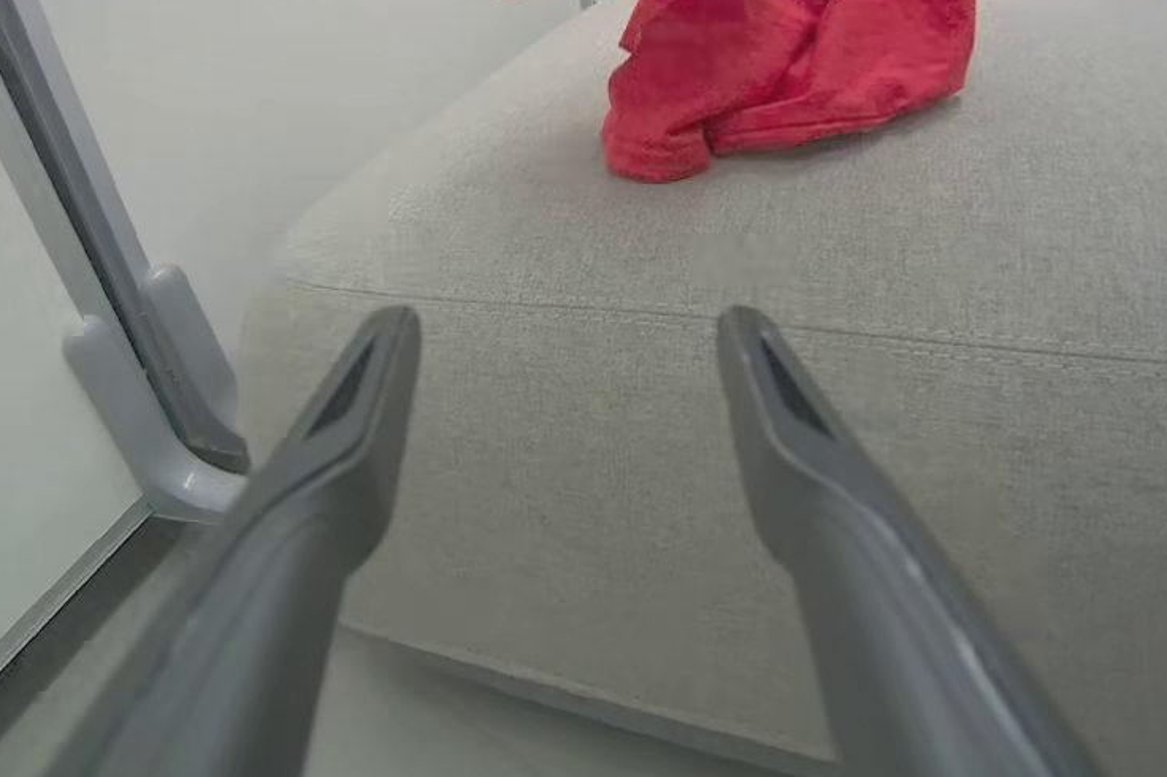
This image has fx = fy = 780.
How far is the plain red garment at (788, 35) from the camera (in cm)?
36.9
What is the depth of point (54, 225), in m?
0.562
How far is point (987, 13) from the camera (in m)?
0.477
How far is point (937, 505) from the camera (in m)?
0.272
